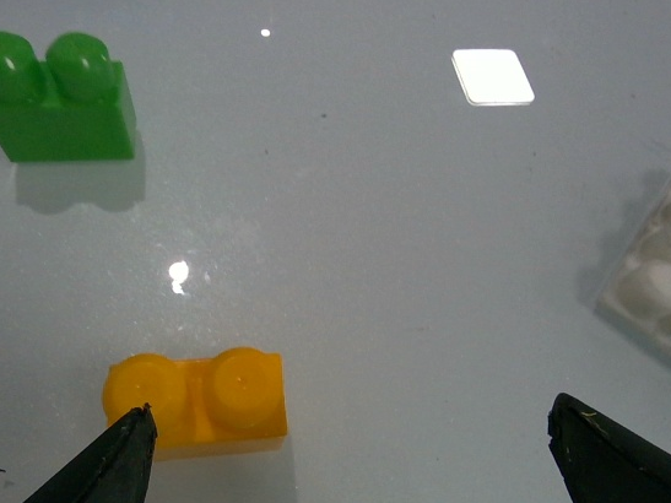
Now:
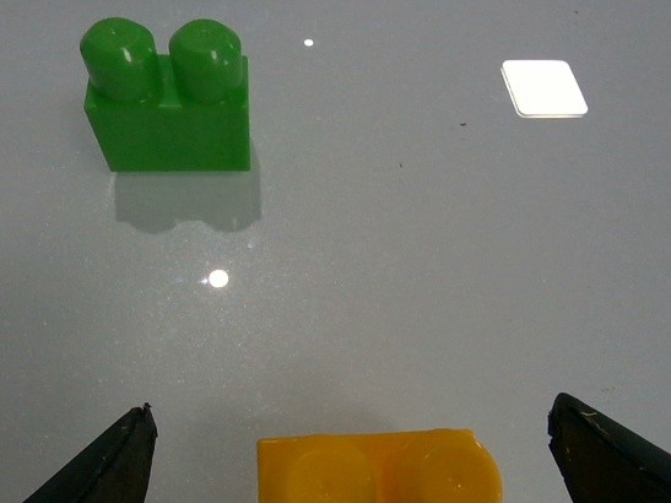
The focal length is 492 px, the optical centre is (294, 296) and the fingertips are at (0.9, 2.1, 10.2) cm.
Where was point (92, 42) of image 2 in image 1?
out of view
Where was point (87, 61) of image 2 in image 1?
out of view
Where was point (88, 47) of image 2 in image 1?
out of view
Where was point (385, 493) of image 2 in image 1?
[203, 397]
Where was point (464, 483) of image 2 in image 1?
[249, 382]
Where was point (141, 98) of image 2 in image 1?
[28, 99]
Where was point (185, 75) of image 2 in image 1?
[62, 79]
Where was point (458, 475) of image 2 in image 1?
[244, 376]
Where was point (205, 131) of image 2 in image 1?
[88, 126]
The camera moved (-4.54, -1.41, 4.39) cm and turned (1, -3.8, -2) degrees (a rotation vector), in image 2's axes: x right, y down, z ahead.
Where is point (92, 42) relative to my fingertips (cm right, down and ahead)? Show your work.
In image 1: out of view, so can't triangulate
Estimated depth ≈ 17.2 cm
Right of the camera = (x − centre x) × depth / focal length = (92 − 294) × 17.2 / 492 = -7.1 cm
Down from the camera = (y − centre y) × depth / focal length = (42 − 296) × 17.2 / 492 = -8.9 cm
Offset = (right, down, depth) − fingertips = (-7.1, -8.9, 17.2) − (0.9, 2.1, 10.2) = (-8.0, -11.0, 7.0) cm
Would the fingertips close on that exact spot? no
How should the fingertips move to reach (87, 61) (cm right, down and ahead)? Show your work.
In image 1: out of view, so can't triangulate
Estimated depth ≈ 17.6 cm
Right of the camera = (x − centre x) × depth / focal length = (87 − 294) × 17.6 / 492 = -7.4 cm
Down from the camera = (y − centre y) × depth / focal length = (61 − 296) × 17.6 / 492 = -8.4 cm
Offset = (right, down, depth) − fingertips = (-7.4, -8.4, 17.6) − (0.9, 2.1, 10.2) = (-8.3, -10.5, 7.4) cm
Would the fingertips close on that exact spot? no
